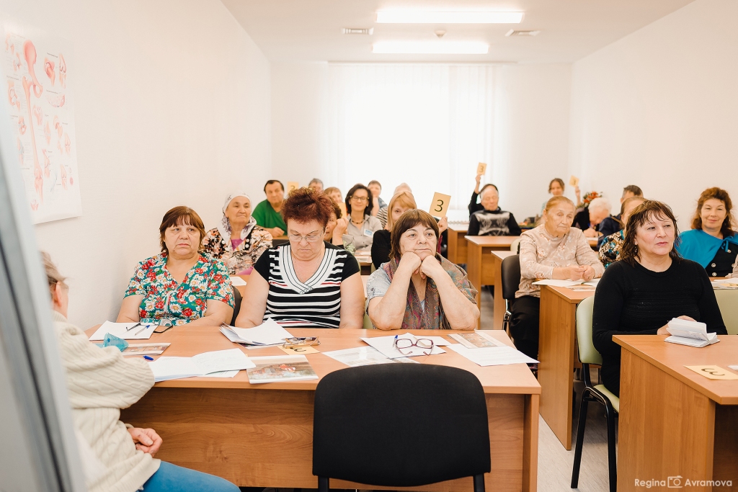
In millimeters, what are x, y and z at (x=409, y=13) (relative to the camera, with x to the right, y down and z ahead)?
(421, -2410, 5660)

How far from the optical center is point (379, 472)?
1463mm

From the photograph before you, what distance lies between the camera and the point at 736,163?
15.3ft

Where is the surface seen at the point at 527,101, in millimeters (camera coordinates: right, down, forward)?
(2448, -2230, 8461)

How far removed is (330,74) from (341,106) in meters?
0.50

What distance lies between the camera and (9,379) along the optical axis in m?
0.53

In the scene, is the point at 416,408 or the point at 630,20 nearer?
the point at 416,408

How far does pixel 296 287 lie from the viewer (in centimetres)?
250

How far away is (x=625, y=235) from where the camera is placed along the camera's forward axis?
8.24 feet

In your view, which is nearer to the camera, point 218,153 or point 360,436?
point 360,436

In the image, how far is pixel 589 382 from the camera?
8.29ft

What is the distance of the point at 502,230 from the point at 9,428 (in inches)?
242

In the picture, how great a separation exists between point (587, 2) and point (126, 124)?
4.42 m

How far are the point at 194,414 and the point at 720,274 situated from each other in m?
3.77

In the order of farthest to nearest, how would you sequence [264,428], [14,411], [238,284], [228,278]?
[238,284], [228,278], [264,428], [14,411]

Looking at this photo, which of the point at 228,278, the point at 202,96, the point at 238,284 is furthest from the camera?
the point at 202,96

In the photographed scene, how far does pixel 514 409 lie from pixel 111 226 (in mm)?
2167

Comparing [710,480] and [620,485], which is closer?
[710,480]

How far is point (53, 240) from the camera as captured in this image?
2.25m

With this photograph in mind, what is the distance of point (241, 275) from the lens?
157 inches

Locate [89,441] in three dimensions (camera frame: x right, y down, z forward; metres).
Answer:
(-0.68, 0.48, 1.33)

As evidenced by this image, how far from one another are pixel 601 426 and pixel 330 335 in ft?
6.19

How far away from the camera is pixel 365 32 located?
648 cm
